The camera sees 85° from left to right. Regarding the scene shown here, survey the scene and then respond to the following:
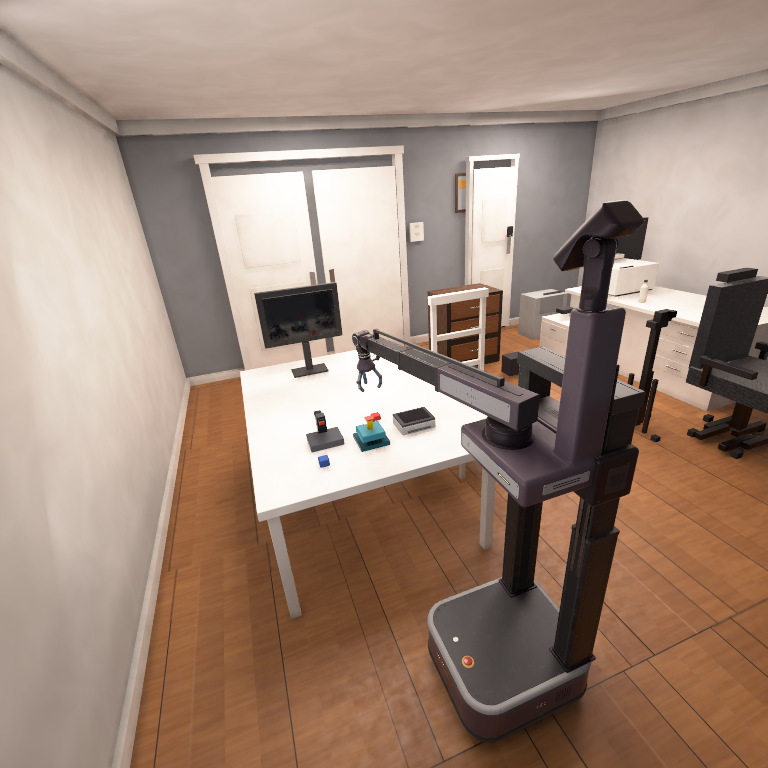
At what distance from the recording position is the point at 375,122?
15.029 feet

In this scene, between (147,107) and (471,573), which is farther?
(147,107)

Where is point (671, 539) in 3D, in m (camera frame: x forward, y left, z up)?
(2.435, -1.668, -0.902)

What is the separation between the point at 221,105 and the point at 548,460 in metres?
3.981

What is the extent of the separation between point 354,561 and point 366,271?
3.529m

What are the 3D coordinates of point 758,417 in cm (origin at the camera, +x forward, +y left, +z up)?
(353.5, -315.4, -28.2)

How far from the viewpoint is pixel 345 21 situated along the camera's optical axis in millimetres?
2025

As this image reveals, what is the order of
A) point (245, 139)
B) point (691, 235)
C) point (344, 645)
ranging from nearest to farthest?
point (344, 645) < point (245, 139) < point (691, 235)

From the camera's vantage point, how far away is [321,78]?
2.983 metres

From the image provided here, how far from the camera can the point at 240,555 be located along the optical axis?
2550mm

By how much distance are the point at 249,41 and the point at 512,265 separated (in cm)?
451.2

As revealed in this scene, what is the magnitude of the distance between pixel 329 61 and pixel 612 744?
3.721m

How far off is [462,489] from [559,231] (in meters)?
4.631

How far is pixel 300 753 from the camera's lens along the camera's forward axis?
1.622 m

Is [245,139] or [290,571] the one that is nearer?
[290,571]

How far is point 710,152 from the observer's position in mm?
4376

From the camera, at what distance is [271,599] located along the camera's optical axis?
2255mm

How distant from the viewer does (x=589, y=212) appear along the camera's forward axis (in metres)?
5.968

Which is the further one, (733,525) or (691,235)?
(691,235)

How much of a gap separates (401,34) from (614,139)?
14.487ft

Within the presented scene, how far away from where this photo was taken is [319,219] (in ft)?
15.246

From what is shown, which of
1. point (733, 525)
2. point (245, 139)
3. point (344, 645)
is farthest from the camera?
point (245, 139)

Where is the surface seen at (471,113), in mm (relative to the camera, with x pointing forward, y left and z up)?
(4888, -1019, 3150)
